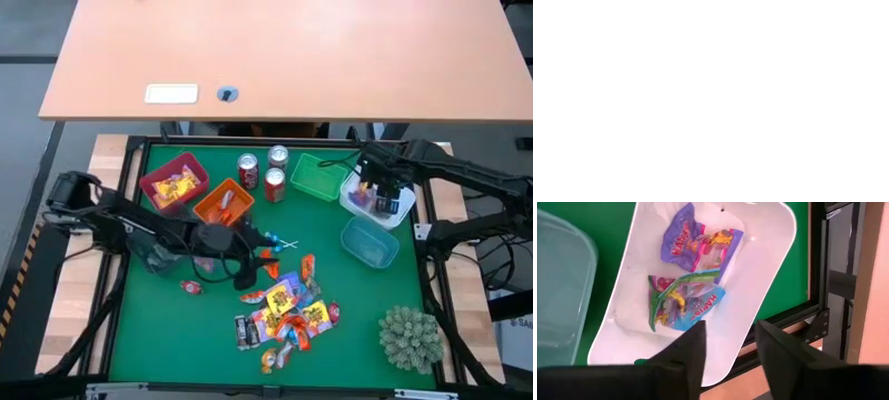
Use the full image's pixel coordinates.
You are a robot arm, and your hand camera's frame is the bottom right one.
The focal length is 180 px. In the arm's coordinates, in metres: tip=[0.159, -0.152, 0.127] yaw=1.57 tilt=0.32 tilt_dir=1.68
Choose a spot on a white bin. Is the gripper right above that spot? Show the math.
White bin: pixel (757, 284)
Spot straight below the gripper: (690, 286)
Offset right in the picture ≈ 0.062 m
Offset up in the picture ≈ 0.008 m
Picture right, in the arm's axes = (cos(yaw), sin(yaw)) = (cos(1.57), sin(1.57)) = (0.001, 1.000)
Picture up, in the arm's axes = (-sin(yaw), cos(yaw)) = (-1.000, 0.001)
Move = offset right * picture right + offset up * picture up = 0.062 * (0.001, 1.000) + 0.008 * (-1.000, 0.001) = (-0.008, 0.062) m
Target = tip + move = (0.159, -0.152) + (-0.008, 0.062) = (0.151, -0.090) m
Length of the move = sqrt((-0.008)^2 + 0.062^2) = 0.063 m
Lined up (within 0.02 m)? 0.063 >= 0.02, so no
